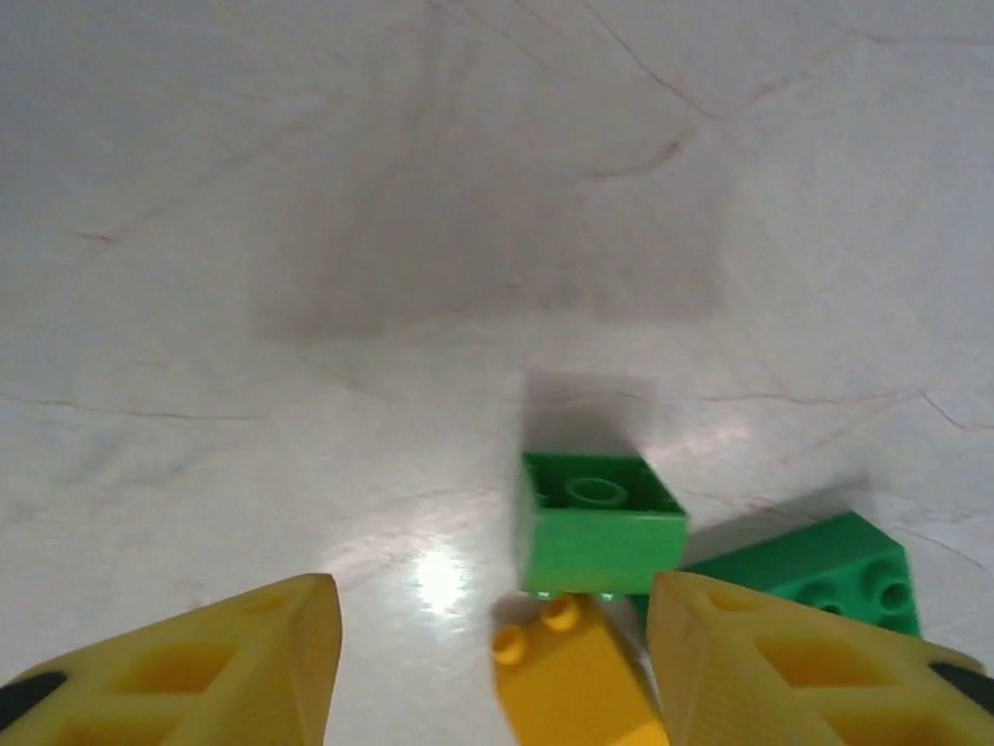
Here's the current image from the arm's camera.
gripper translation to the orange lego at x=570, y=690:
right 0.7 inches, down 2.2 inches, forward 1.0 inches
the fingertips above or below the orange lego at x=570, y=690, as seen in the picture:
above
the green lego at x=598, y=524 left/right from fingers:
right 0.9 inches
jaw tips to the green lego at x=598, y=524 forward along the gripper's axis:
1.2 inches
